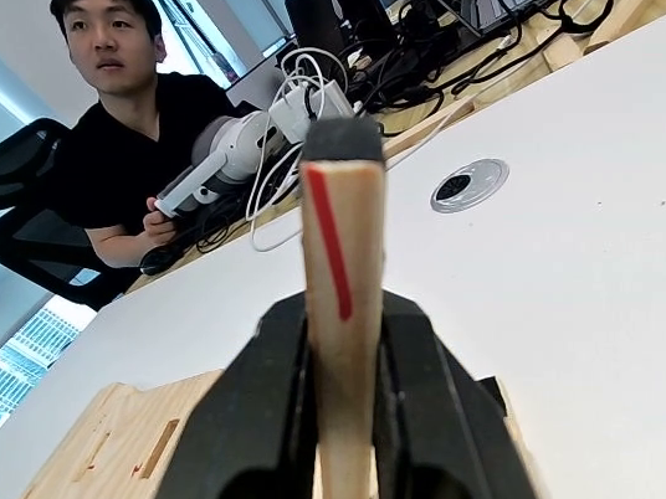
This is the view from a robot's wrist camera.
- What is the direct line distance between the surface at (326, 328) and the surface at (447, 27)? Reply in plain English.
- The vector from the surface at (326, 328) to the surface at (447, 27) has a length of 74.9 centimetres.
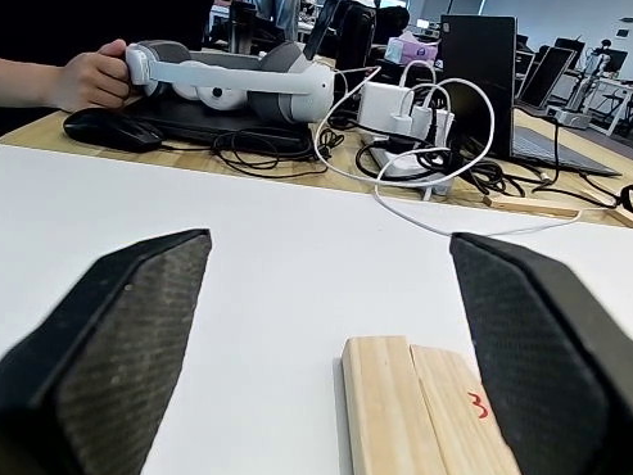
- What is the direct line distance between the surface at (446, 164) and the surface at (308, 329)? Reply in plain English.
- The vector from the surface at (446, 164) to the surface at (308, 329) has a length of 35.6 centimetres.
